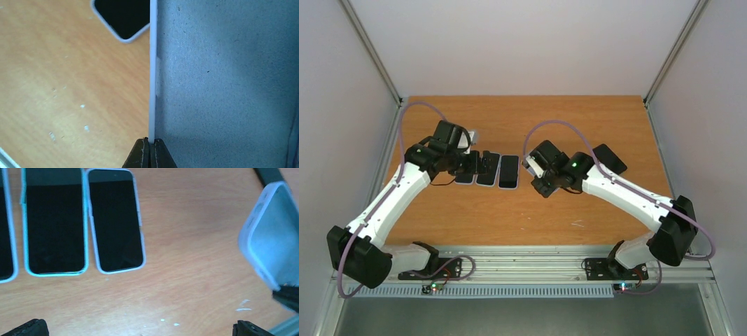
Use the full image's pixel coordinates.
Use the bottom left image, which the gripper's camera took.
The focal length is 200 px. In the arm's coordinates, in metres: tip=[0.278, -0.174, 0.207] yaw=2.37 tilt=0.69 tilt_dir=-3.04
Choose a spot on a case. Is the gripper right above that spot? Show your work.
Case: at (277, 236)
Where the gripper would land: (74, 292)
Offset right in the picture ≈ 0.195 m
Offset up in the picture ≈ 0.069 m
Picture right, in the arm's axes = (cos(yaw), sin(yaw)) = (cos(2.37), sin(2.37)) = (-0.717, 0.697)
Picture up, in the arm's axes = (-sin(yaw), cos(yaw)) = (-0.697, -0.717)
Move = offset right × picture right + offset up × picture up = 0.195 × (-0.717, 0.697) + 0.069 × (-0.697, -0.717) = (-0.188, 0.086) m
Goal = tip + move = (0.278, -0.174) + (-0.188, 0.086) = (0.090, -0.088) m
Distance to move = √((-0.188)² + 0.086²) = 0.207 m
Lined up (within 0.02 m)? 0.207 ≥ 0.02, so no
